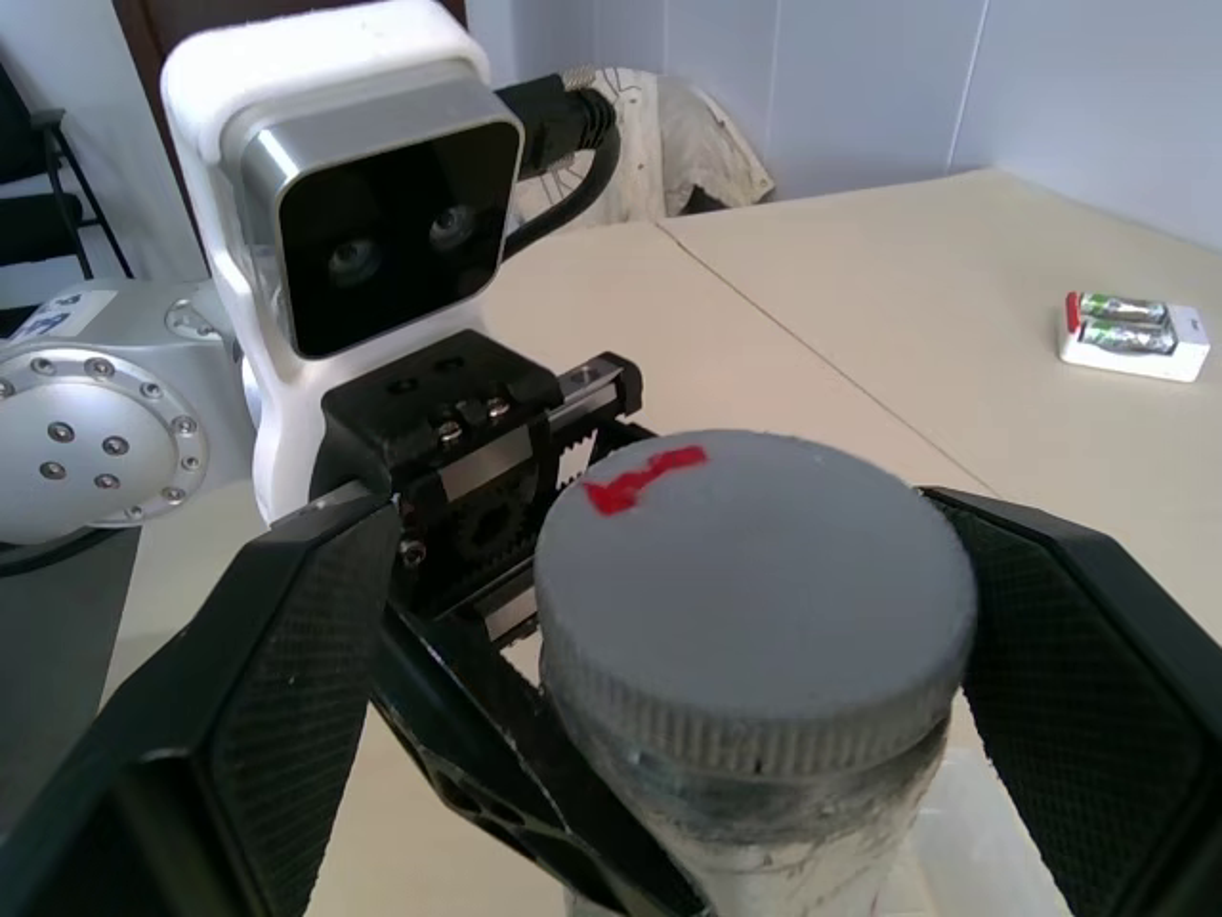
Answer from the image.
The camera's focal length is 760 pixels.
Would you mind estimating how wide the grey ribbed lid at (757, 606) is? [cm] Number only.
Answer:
4.3
